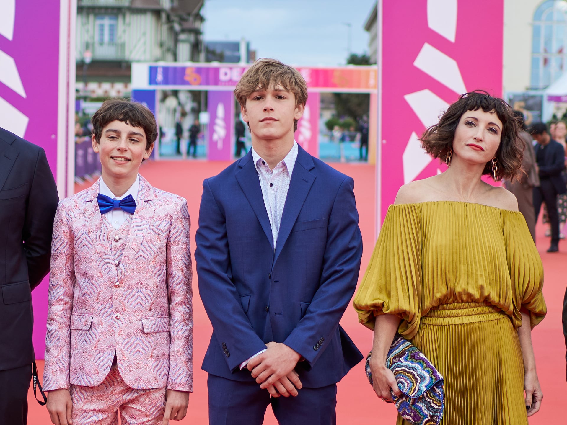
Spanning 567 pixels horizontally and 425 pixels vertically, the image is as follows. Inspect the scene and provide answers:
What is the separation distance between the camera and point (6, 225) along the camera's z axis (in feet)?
7.76

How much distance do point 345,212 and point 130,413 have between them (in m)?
1.13

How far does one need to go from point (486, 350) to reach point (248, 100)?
4.29ft

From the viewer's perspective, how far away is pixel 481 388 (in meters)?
2.31

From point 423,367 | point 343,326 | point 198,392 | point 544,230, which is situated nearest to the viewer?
point 423,367

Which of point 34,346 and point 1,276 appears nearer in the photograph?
point 1,276

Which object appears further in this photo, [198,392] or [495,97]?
[198,392]

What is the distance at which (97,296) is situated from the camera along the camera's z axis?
7.89 ft

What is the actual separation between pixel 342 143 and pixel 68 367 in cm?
2801

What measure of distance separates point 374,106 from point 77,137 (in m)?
13.9

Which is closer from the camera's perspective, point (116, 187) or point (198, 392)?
point (116, 187)

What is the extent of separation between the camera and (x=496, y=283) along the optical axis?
232cm

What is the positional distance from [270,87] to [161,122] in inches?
1209

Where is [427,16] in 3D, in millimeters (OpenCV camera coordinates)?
(1100, -1494, 4781)

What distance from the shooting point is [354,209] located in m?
2.47

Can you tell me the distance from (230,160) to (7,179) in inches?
1030

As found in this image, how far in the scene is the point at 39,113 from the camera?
446cm

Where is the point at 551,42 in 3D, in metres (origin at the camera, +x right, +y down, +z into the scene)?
(14.01, -8.89, 32.75)

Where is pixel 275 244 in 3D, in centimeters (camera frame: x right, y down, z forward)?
(-3, 12, 238)

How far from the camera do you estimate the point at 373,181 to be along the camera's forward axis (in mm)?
20391

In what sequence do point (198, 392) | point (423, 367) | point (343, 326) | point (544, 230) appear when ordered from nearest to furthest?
1. point (423, 367)
2. point (198, 392)
3. point (343, 326)
4. point (544, 230)

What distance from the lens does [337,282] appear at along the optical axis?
232 cm

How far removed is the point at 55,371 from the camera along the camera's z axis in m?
2.35
